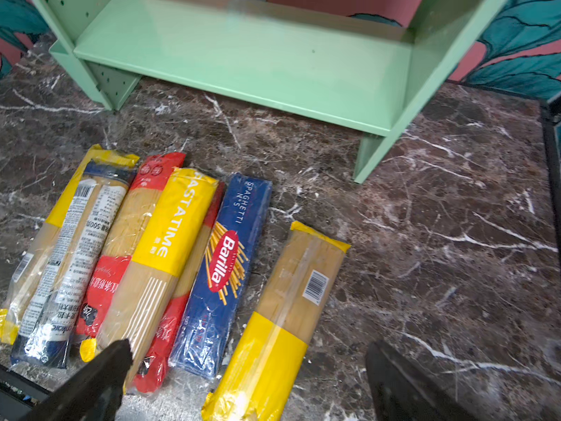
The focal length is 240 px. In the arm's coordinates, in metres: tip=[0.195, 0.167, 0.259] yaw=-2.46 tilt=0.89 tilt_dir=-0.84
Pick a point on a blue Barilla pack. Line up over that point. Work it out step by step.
Blue Barilla pack: pixel (223, 274)
Where the gripper would land: (256, 338)
Offset right in the picture ≈ -0.042 m
Offset up in the picture ≈ 0.072 m
Picture right, in the arm's axes = (cos(yaw), sin(yaw)) = (cos(-2.46), sin(-2.46)) = (-0.777, -0.630)
Picture up, in the arm's axes = (-sin(yaw), cos(yaw)) = (0.630, -0.777)
Move = offset right * picture right + offset up * picture up = -0.042 * (-0.777, -0.630) + 0.072 * (0.630, -0.777) = (0.078, -0.029) m
Target = tip + move = (0.195, 0.167) + (0.078, -0.029) = (0.273, 0.138) m
Distance to move = sqrt(0.078^2 + (-0.029)^2) = 0.083 m
Already lined up (within 0.02 m)? 0.083 >= 0.02, so no
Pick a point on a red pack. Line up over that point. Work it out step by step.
Red pack: pixel (155, 171)
Where the gripper would land: (256, 338)
Offset right in the picture ≈ -0.158 m
Offset up in the picture ≈ 0.231 m
Picture right, in the arm's axes = (cos(yaw), sin(yaw)) = (cos(-2.46), sin(-2.46)) = (-0.777, -0.630)
Picture up, in the arm's axes = (-sin(yaw), cos(yaw)) = (0.630, -0.777)
Move = offset right * picture right + offset up * picture up = -0.158 * (-0.777, -0.630) + 0.231 * (0.630, -0.777) = (0.268, -0.080) m
Target = tip + move = (0.195, 0.167) + (0.268, -0.080) = (0.463, 0.087) m
Distance to move = sqrt(0.268^2 + (-0.080)^2) = 0.280 m
Already lined up (within 0.02 m)? 0.280 >= 0.02, so no
